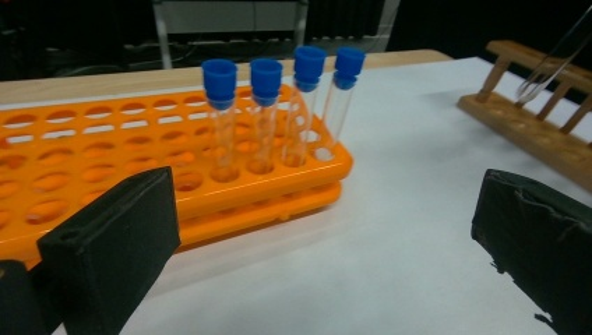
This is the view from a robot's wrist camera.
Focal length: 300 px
The depth of the point at (508, 151) is 33 centimeters.
The distance between the lens and the orange rack at (141, 159) is 19 centimeters.
From the look of it, the point at (345, 23) is 234 centimeters from the camera.
Of the point at (288, 313) and the point at (426, 256), the one nearer the lens is the point at (288, 313).
The point at (497, 157) is at a depth of 32 centimeters.
In camera coordinates, the point at (387, 158) has a depth of 29 centimeters.
The estimated depth of the point at (282, 313) from the camera is 17 centimeters.
